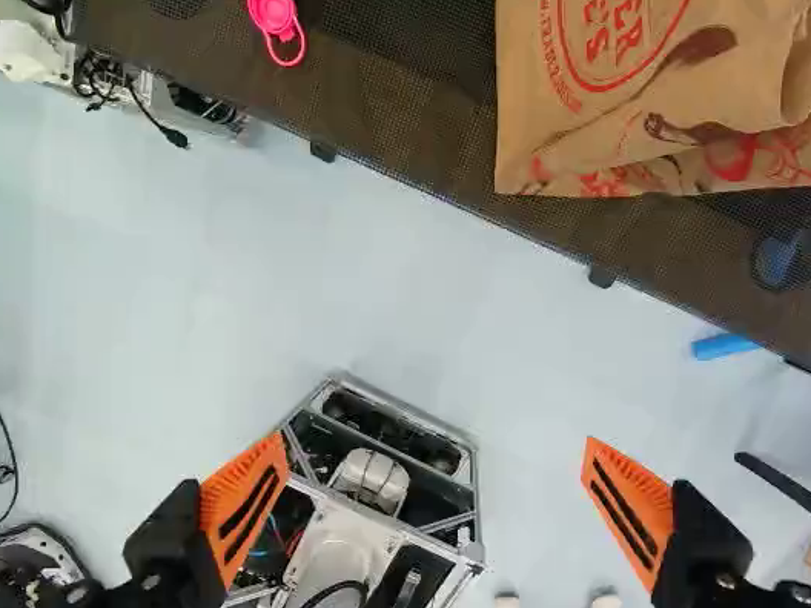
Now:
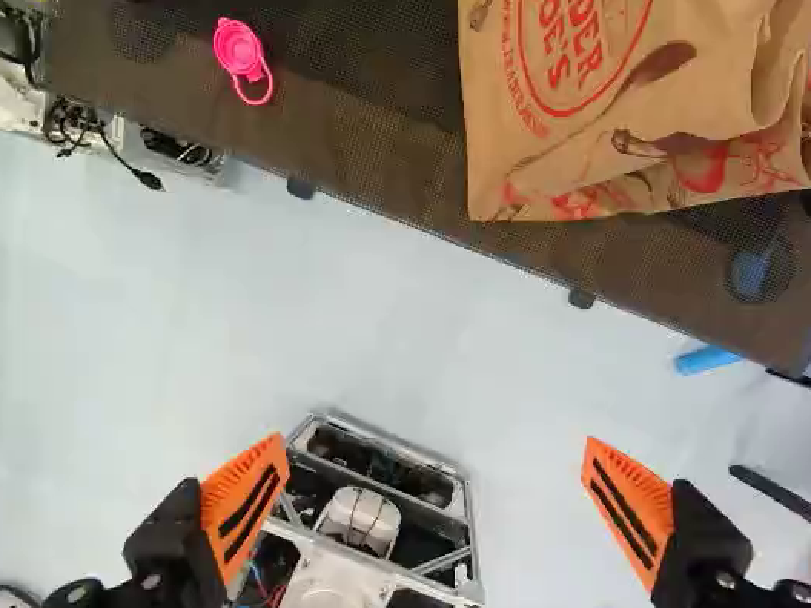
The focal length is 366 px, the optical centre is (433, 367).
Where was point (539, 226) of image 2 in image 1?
[565, 202]
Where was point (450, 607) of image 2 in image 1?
[452, 564]
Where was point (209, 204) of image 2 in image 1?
[232, 164]
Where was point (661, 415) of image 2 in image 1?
[671, 399]
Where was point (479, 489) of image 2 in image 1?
[486, 458]
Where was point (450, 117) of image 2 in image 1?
[482, 84]
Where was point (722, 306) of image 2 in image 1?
[743, 292]
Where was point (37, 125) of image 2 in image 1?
[67, 77]
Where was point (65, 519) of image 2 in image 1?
[92, 465]
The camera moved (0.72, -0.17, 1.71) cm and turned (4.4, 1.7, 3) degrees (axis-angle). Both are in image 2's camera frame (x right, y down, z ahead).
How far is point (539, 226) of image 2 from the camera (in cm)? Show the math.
Same point in image 1: (565, 202)
Lens distortion: small
With the camera's turn undone = (565, 202) rotated by (-4.4, -1.7, -3) degrees = (541, 230)
Parallax in y = 230 − 226 = 4 px, too small to triangulate
Estimated depth ≈ 46.9 cm
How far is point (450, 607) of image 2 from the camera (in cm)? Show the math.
Same point in image 1: (452, 564)
Lens distortion: small
With the camera's turn undone = (452, 564) rotated by (-4.4, -1.7, -3) degrees = (453, 600)
Parallax in y = 600 − 607 = -7 px, too small to triangulate
Estimated depth ≈ 72.5 cm
